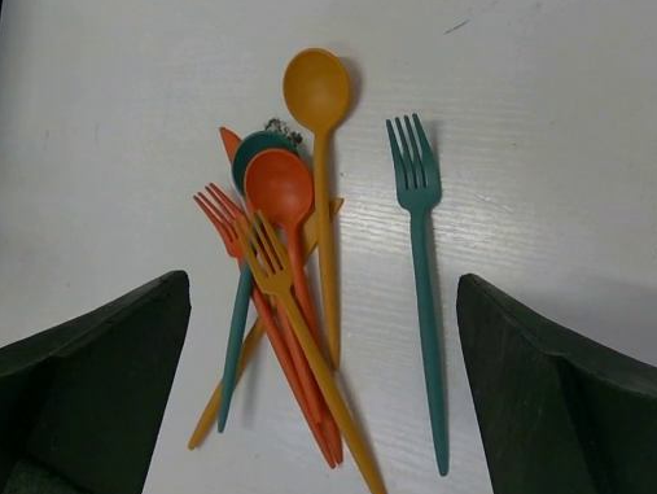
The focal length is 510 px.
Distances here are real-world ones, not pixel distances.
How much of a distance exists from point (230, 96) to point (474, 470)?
255mm

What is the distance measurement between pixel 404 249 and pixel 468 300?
0.13m

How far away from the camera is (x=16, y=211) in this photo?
0.44m

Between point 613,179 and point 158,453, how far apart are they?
32.2 centimetres

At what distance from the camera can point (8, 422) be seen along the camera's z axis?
0.07 m

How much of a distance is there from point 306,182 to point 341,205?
2.3cm

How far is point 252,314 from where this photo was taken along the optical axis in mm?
313

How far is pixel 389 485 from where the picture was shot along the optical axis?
26.9 centimetres

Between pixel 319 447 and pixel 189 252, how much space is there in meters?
0.15

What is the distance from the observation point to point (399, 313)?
0.27 m

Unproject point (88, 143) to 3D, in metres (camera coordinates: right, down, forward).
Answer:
(-0.186, -0.081, 0.394)

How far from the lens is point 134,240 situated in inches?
14.42

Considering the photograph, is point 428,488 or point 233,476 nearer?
point 428,488

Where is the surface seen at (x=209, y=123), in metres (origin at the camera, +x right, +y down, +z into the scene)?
(-0.078, -0.081, 0.332)

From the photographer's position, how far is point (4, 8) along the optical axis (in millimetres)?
458

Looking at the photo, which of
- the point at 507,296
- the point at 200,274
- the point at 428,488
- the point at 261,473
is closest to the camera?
the point at 507,296

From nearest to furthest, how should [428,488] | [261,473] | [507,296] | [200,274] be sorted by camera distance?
[507,296] < [428,488] < [261,473] < [200,274]

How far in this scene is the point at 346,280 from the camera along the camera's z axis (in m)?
0.28

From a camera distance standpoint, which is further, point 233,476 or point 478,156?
point 233,476

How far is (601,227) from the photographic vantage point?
0.718 feet

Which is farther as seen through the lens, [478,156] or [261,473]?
[261,473]

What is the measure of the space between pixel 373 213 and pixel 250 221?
7.4 cm

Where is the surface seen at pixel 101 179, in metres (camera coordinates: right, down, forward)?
(-0.172, -0.051, 0.386)
